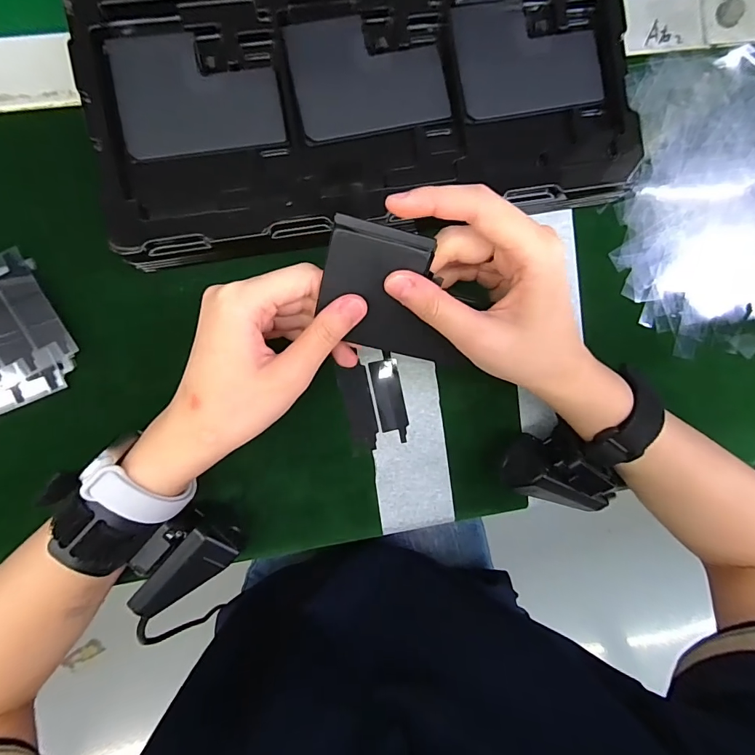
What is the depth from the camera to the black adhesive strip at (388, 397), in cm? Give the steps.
Edge pixels: (384, 351), (402, 443)
True size parallel to the image plane: about 6.3 cm
Size in pixels = sqrt((402 - 384)^2 + (443 - 351)^2) = 94 px
Focal length: about 420 px
Depth = focal length * true size / size in pixels = 420 * 6.3 / 94 = 28.1 cm
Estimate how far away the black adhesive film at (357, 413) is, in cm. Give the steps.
Edge pixels: (350, 368), (367, 450)
True size parallel to the image plane: about 5.7 cm
Size in pixels = sqrt((367 - 350)^2 + (450 - 368)^2) = 84 px
Depth = focal length * true size / size in pixels = 420 * 5.7 / 84 = 28.5 cm
